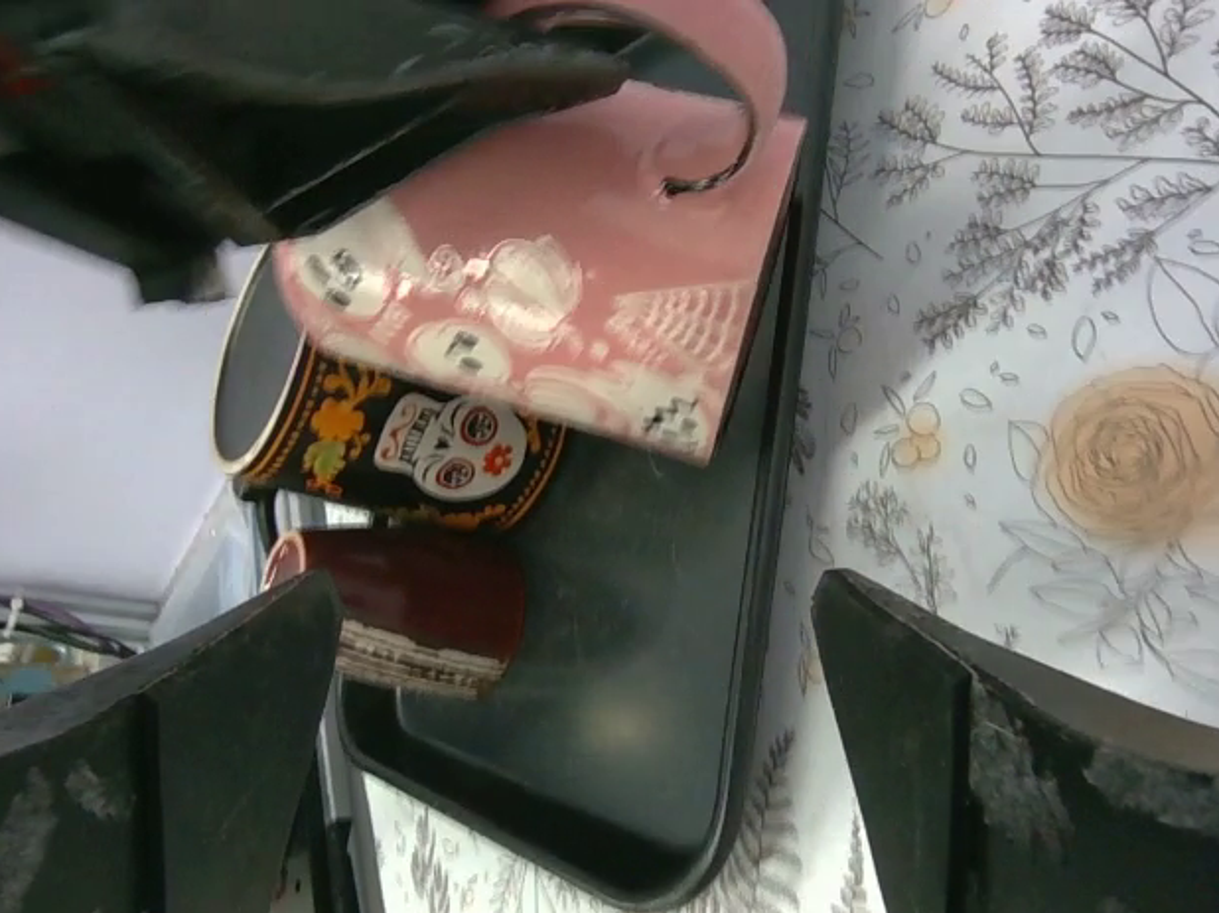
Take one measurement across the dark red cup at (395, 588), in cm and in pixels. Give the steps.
True span ~ 6.0 cm
Edge pixels: (382, 686), (404, 529)
Apparent span = sqrt((404 - 382)**2 + (686 - 529)**2) = 159 px
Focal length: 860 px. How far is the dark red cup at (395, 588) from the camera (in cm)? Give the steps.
Distance from the camera = focal length * true span / apparent span = 860 * 6.0 / 159 = 32.5 cm
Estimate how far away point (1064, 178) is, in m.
0.21
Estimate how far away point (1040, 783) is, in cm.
7.7
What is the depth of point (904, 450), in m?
0.23
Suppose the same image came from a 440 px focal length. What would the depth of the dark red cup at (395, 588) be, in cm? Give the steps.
Distance from the camera = focal length * true span / apparent span = 440 * 6.0 / 159 = 16.6 cm
